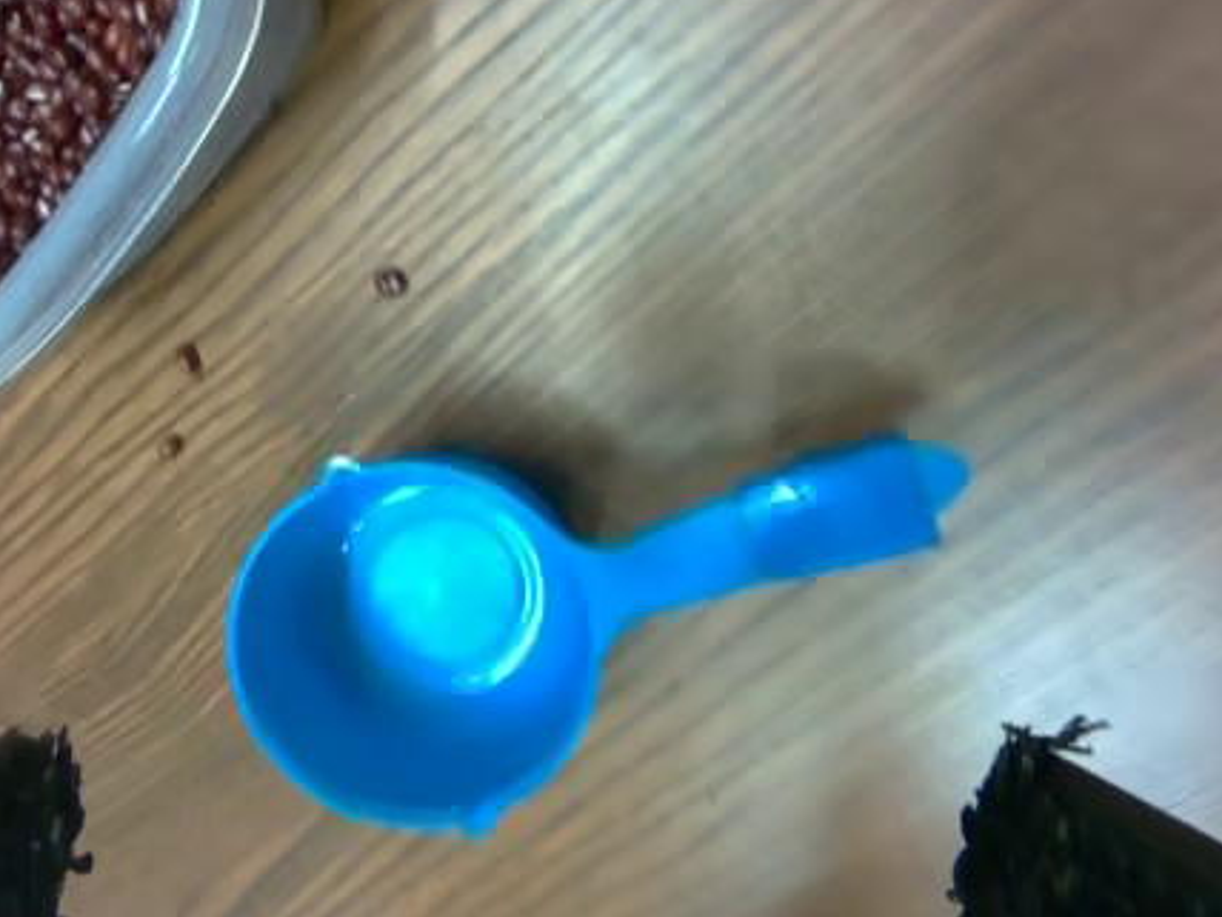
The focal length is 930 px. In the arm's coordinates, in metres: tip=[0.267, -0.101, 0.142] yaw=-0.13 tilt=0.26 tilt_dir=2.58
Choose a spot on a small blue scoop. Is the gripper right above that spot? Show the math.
Small blue scoop: at (432, 618)
Going straight down, the gripper lands at: (680, 399)
Offset right in the picture ≈ -0.068 m
Offset up in the picture ≈ -0.069 m
Picture right, in the arm's axes = (cos(yaw), sin(yaw)) = (cos(-0.13), sin(-0.13)) = (0.992, -0.130)
Picture up, in the arm's axes = (-sin(yaw), cos(yaw)) = (0.130, 0.992)
Move = offset right × picture right + offset up × picture up = -0.068 × (0.992, -0.130) + (-0.069) × (0.130, 0.992) = (-0.076, -0.060) m
Goal = tip + move = (0.267, -0.101) + (-0.076, -0.060) = (0.191, -0.161) m
Distance to move = √((-0.076)² + (-0.060)²) = 0.097 m
Lined up (within 0.02 m)? 0.097 ≥ 0.02, so no
